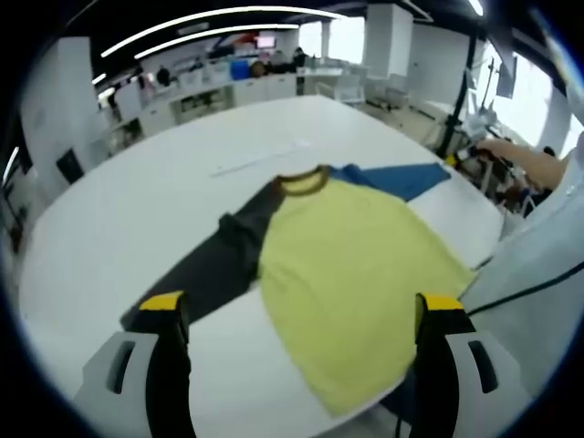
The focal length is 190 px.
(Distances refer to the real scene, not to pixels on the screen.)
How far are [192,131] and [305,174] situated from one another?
607 millimetres

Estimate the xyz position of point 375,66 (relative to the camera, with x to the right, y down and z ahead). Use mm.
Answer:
(1597, -3106, 2976)

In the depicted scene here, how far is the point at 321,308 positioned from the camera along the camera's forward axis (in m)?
0.252

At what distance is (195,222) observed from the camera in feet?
1.189

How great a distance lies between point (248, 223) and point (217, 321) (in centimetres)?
18.0

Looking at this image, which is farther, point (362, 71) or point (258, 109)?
point (362, 71)

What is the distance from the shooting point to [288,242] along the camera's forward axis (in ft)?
1.075

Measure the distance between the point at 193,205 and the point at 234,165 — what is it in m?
0.167

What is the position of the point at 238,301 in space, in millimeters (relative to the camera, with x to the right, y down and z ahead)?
(-91, 131, 259)

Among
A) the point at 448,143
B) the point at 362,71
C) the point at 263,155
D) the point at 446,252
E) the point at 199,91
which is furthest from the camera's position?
the point at 362,71

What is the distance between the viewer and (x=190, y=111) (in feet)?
10.888

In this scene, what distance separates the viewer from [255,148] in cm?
56.4

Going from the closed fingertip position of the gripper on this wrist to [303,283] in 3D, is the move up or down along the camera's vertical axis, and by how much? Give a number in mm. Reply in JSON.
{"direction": "down", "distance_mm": 54}

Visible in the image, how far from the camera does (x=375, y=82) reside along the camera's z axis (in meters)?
2.703

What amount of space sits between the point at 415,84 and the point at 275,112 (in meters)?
4.595

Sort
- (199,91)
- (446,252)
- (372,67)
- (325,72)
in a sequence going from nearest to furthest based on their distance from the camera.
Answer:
(446,252)
(199,91)
(325,72)
(372,67)

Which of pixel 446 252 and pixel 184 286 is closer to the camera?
pixel 184 286

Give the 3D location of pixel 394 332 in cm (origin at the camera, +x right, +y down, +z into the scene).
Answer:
(13.8, 17.3, 21.8)

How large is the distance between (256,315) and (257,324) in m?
0.014

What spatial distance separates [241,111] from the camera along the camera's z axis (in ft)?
2.761

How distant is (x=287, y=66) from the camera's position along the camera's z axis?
6.624ft

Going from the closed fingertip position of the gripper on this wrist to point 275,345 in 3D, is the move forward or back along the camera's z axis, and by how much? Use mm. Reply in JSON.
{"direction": "forward", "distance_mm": 92}

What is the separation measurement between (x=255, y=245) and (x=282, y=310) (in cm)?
11.7

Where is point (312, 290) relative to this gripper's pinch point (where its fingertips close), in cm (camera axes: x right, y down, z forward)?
(2.2, 6.3, 14.7)

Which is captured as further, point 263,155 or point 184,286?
point 263,155

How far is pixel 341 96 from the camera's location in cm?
193.4

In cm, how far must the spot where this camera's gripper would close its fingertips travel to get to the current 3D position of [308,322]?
15.2
